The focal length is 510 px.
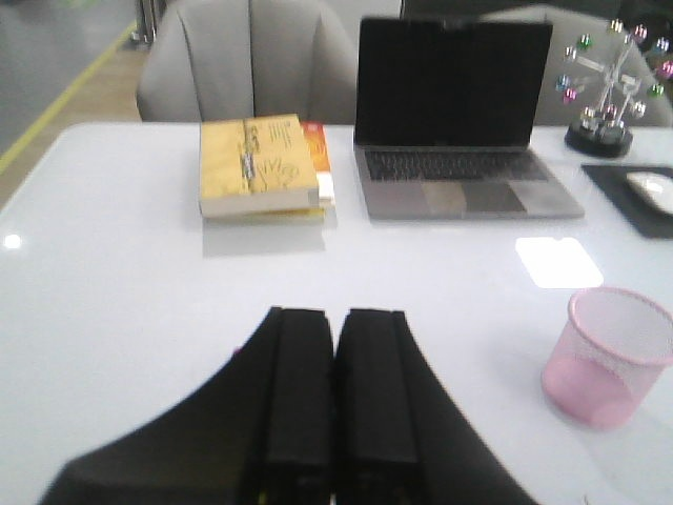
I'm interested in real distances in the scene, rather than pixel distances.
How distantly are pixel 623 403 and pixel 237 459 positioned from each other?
462 millimetres

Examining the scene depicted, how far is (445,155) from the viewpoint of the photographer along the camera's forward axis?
2.808 ft

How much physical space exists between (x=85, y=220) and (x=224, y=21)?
63.9 centimetres

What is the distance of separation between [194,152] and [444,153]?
41.1cm

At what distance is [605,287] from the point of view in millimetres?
465

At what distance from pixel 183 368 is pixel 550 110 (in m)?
0.93

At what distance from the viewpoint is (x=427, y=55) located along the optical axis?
808 millimetres

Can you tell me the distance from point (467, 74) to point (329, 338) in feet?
2.62

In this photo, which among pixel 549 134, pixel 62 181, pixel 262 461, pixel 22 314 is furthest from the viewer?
pixel 549 134

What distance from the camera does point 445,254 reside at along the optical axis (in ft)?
2.13

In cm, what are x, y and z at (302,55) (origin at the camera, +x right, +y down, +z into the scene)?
(-8.1, -40.1, 119.3)

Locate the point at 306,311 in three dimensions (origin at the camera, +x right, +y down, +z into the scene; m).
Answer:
(-0.007, 0.019, 0.117)

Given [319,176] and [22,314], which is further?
[319,176]

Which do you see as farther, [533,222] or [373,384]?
[533,222]

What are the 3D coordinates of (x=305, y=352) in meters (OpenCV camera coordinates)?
(-0.006, 0.024, 0.099)

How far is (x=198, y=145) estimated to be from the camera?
2.800 feet

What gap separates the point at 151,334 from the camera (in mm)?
525

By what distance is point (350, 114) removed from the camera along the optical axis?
1158 millimetres

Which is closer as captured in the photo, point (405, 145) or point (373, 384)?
point (373, 384)

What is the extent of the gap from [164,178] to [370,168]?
1.019 ft

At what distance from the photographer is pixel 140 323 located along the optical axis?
536 mm

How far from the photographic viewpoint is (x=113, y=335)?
1.711ft

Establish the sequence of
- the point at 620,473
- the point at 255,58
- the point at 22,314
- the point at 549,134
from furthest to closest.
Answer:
the point at 255,58, the point at 549,134, the point at 22,314, the point at 620,473
